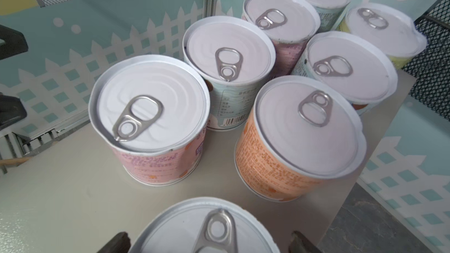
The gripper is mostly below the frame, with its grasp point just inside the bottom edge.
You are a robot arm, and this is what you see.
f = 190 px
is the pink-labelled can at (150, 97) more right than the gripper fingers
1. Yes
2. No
2
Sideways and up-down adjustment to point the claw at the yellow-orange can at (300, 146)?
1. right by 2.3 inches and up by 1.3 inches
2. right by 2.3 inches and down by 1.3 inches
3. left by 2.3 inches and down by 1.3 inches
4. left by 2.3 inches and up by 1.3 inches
1
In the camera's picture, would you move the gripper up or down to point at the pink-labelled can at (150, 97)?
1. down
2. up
2
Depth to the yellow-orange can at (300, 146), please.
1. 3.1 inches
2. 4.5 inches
2
